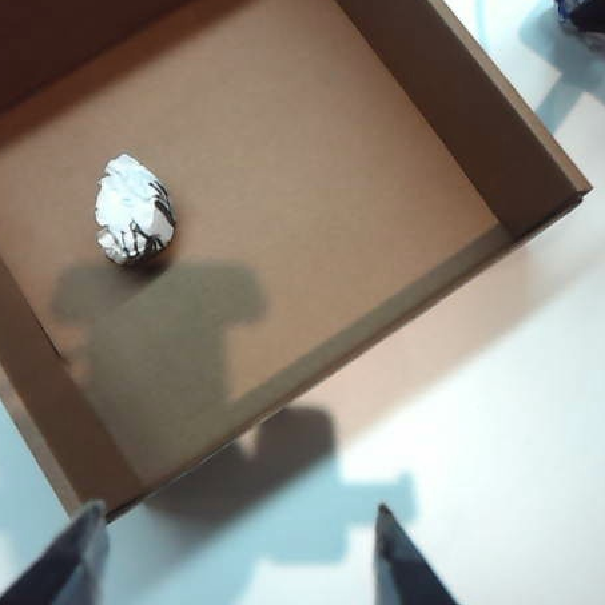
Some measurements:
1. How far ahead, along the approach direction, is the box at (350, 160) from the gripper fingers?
About 20.6 centimeters along the axis.
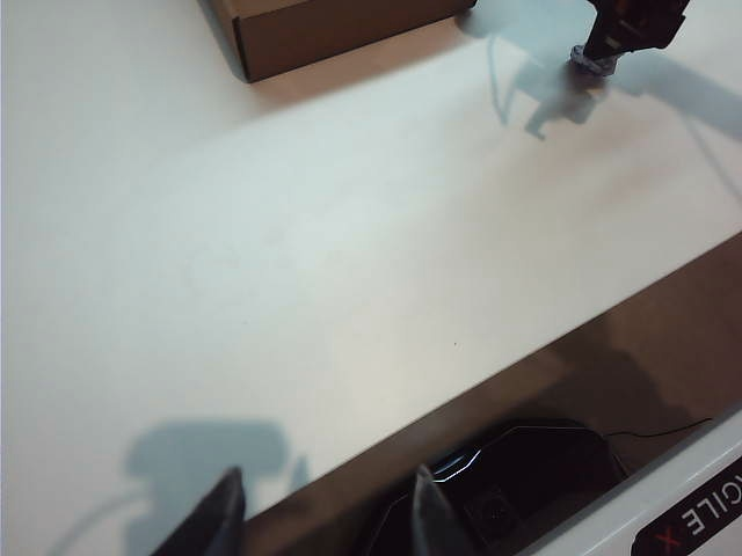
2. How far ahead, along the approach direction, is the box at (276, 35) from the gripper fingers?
About 34.4 centimeters along the axis.
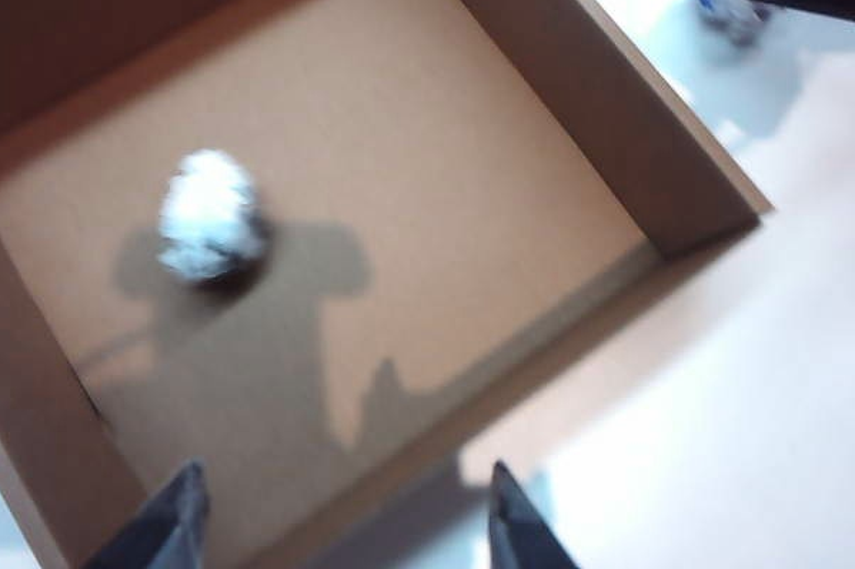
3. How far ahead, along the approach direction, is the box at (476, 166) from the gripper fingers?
About 16.1 centimeters along the axis.
